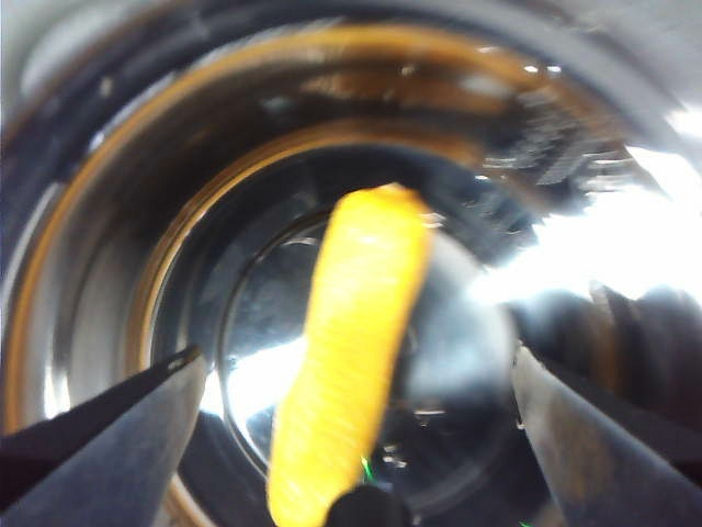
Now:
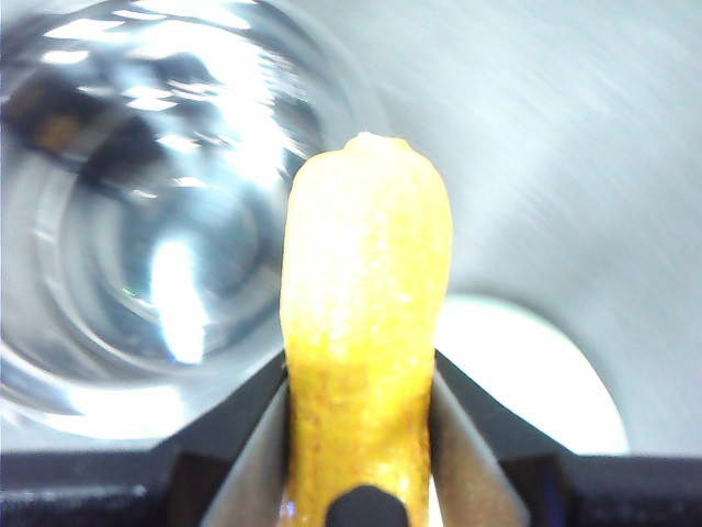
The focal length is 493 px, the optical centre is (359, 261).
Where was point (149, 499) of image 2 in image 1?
on the gripper
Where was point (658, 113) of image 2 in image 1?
out of view
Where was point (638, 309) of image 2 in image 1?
out of view
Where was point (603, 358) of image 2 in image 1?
out of view
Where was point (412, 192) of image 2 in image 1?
moved
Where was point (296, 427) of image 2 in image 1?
moved
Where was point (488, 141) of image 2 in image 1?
out of view
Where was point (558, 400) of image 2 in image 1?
out of view
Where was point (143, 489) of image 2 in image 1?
on the gripper
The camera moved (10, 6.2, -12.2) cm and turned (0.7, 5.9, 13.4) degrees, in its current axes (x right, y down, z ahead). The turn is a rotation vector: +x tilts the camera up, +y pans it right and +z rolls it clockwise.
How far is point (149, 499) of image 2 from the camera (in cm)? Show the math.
Same point in image 1: it moves with the camera, so can't triangulate
Depth ≈ 6.2 cm
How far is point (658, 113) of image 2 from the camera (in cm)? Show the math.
Same point in image 1: out of view, so can't triangulate
Depth ≈ 40.1 cm
